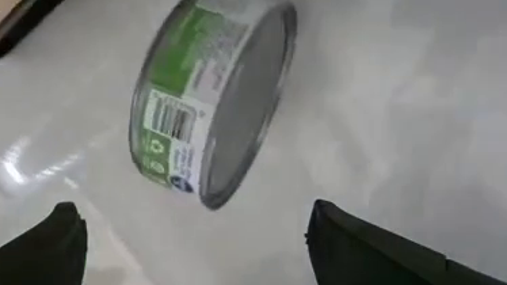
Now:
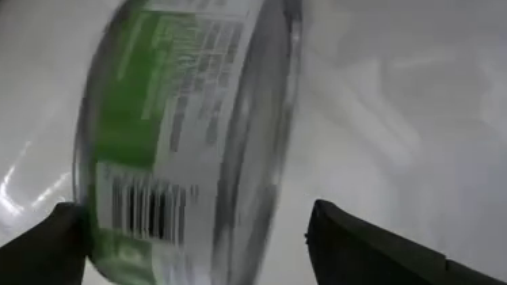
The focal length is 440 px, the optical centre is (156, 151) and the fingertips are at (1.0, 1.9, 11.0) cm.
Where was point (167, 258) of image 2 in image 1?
[178, 151]
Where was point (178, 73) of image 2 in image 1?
[206, 47]
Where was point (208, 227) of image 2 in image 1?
[204, 135]
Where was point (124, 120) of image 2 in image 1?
[170, 68]
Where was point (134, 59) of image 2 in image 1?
[184, 34]
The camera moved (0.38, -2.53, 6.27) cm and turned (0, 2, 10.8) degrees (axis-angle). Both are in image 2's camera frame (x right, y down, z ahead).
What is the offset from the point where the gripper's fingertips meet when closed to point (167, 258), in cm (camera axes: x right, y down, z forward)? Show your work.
Same point in image 1: (178, 151)
Lens distortion: small
Corrected for the turn = (178, 151) rotated by (0, -2, -10.8) degrees = (162, 148)
Parallax in y = 148 - 258 = -110 px
Pixels from centre = 148 - 151 = -3 px
Depth = (focal length × move down - pixels from centre × move ahead) / parallax = (440 × (-2.53) - (-3) × 6.27) / (-110) = (-1113.2 - (-18.81)) / (-110) = -1094.39 / (-110) = 9.9 cm
Right of the camera = (x - centre x) × depth / focal length = (167 - 156) × 9.9 / 440 = 0.2 cm
Down from the camera = (y - centre y) × depth / focal length = (258 - 151) × 9.9 / 440 = 2.4 cm
From the fingertips = (right, down, depth) - fingertips = (0.2, 2.4, 9.9) - (1.0, 1.9, 11.0) = (-0.8, 0.5, -1.1) cm
Between the fingers? yes
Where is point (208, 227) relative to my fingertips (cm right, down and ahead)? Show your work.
Same point in image 1: (204, 135)
Lens distortion: small
Corrected for the turn = (204, 135) rotated by (0, -2, -10.8) degrees = (185, 128)
Parallax in y = 128 - 227 = -99 px
Pixels from centre = 128 - 151 = -23 px
Depth = (focal length × move down - pixels from centre × move ahead) / parallax = (440 × (-2.53) - (-23) × 6.27) / (-99) = (-1113.2 - (-144.21)) / (-99) = -968.99 / (-99) = 9.8 cm
Right of the camera = (x - centre x) × depth / focal length = (208 - 156) × 9.8 / 440 = 1.2 cm
Down from the camera = (y - centre y) × depth / focal length = (227 - 151) × 9.8 / 440 = 1.7 cm
From the fingertips = (right, down, depth) - fingertips = (1.2, 1.7, 9.8) - (1.0, 1.9, 11.0) = (0.2, -0.2, -1.2) cm
Between the fingers? yes
